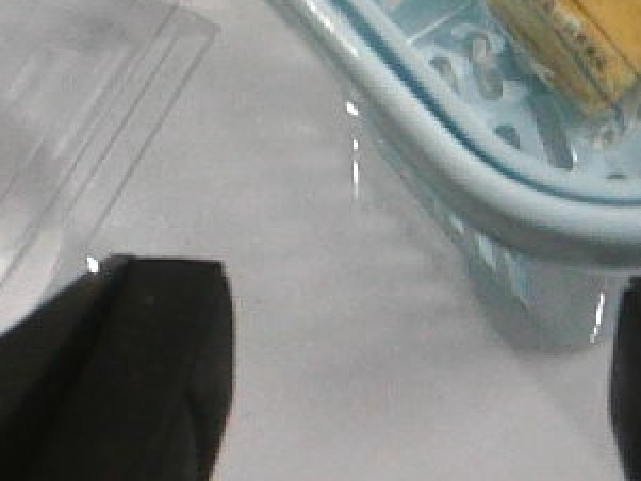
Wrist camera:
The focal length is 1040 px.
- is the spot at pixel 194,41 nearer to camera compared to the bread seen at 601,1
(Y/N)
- N
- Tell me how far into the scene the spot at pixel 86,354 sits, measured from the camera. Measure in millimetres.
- 99 mm
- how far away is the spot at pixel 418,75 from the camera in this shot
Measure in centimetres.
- 24.7 cm
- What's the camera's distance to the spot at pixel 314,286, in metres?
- 0.434 m
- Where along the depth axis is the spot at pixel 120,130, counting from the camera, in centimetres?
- 48.1 cm
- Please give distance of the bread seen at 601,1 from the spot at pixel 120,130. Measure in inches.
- 8.7 in
